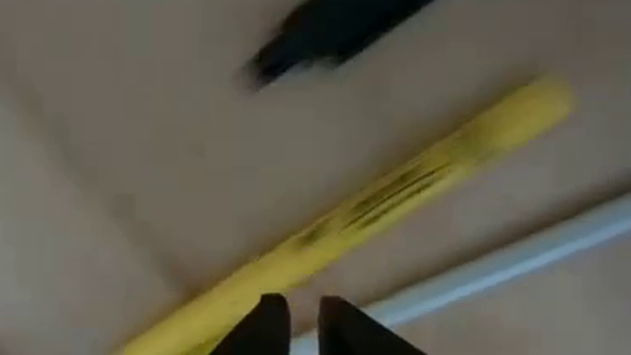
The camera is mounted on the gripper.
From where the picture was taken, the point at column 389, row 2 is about 11 cm away.
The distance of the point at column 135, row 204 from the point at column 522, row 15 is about 10 cm.
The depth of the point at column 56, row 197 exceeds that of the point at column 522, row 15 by 2 cm.
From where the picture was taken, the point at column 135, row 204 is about 13 cm away.
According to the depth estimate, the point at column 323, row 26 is 11 cm from the camera.
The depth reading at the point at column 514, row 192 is 13 cm.
